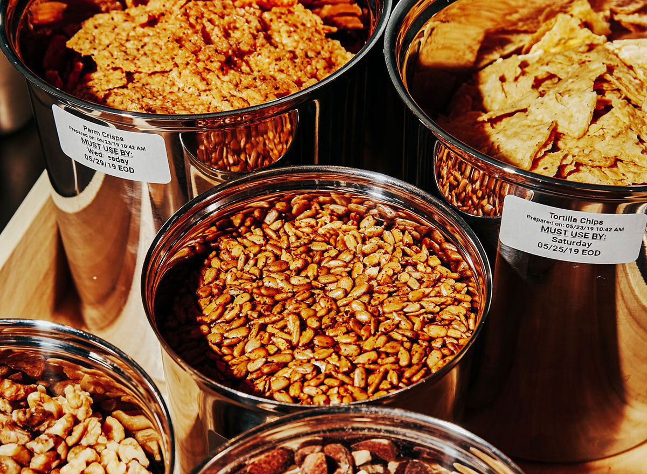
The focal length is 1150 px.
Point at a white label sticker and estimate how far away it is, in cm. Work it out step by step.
Position in the image: (112, 149)
Opposite edges: (57, 128), (169, 171)
Apparent span = √((169 - 57)² + (171 - 128)²) = 120 px
Physical span ≈ 5.1 cm
Distance from the camera = focal length · physical span / apparent span = 1150 · 5.1 / 120 = 48.9 cm
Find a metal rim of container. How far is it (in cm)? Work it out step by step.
Position in the image: (303, 170)
Opposite edges: (140, 289), (487, 258)
Apparent span = √((487 - 140)² + (289 - 258)²) = 348 px
Physical span ≈ 13.9 cm
Distance from the camera = focal length · physical span / apparent span = 1150 · 13.9 / 348 = 45.9 cm
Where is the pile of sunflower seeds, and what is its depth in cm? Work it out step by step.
Position in the image: (323, 302)
Opposite edges: (173, 307), (476, 294)
Apparent span = √((476 - 173)² + (307 - 294)²) = 303 px
Physical span ≈ 12.3 cm
Distance from the camera = focal length · physical span / apparent span = 1150 · 12.3 / 303 = 46.7 cm
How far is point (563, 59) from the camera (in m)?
0.568
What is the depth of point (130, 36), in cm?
55.4
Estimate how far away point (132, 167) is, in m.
0.487
